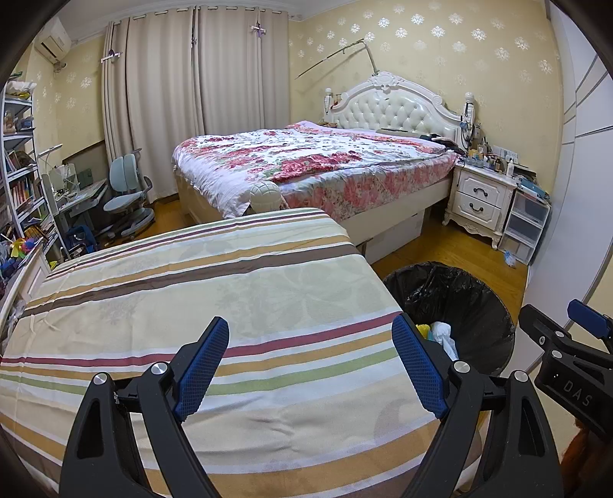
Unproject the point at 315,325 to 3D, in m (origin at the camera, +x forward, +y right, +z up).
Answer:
(0.242, 0.006, -0.071)

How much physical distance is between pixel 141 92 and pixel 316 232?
2822mm

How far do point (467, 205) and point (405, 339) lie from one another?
6.191ft

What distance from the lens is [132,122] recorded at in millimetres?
1695

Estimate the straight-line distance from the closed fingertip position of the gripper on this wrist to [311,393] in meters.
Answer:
0.09

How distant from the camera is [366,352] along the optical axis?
0.690 ft

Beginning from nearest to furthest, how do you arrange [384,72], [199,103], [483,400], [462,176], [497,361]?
[483,400] < [497,361] < [462,176] < [384,72] < [199,103]

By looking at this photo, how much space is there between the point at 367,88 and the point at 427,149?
1385 millimetres

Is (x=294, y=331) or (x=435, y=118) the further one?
(x=435, y=118)

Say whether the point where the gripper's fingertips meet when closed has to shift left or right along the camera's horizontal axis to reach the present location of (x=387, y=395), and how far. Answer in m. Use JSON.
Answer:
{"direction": "right", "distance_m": 0.068}

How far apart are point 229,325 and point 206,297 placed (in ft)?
0.20

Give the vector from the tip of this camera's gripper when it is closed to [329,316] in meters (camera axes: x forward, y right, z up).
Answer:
(0.120, 0.022, -0.030)

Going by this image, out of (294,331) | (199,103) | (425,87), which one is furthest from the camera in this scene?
(199,103)

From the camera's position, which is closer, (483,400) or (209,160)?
(483,400)

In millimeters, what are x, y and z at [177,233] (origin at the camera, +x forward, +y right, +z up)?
(430, -273, 50)

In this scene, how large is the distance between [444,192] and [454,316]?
4.976 ft

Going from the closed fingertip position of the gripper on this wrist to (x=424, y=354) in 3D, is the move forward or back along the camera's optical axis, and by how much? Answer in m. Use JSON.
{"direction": "back", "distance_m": 0.052}

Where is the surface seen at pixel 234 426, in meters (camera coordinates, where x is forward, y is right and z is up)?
(0.147, -0.061, -0.137)

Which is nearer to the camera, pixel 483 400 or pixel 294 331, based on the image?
pixel 483 400

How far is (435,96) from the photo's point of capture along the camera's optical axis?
5.142 feet

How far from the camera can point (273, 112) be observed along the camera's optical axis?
2749 millimetres

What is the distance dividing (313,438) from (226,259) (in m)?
0.28

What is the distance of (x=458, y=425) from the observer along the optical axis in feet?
0.14

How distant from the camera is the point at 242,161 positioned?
911 mm

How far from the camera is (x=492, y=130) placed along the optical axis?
4.424ft

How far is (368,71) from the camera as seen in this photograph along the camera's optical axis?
1999mm

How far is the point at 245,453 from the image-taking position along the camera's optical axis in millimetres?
128
